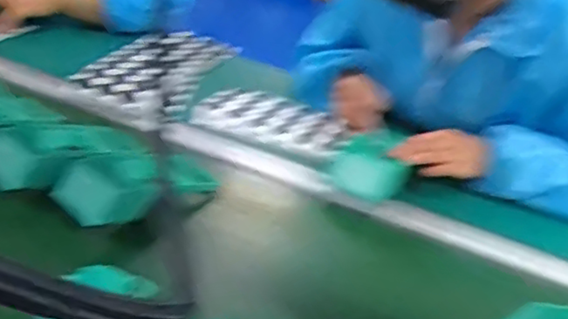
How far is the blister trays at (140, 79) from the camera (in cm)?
108.6
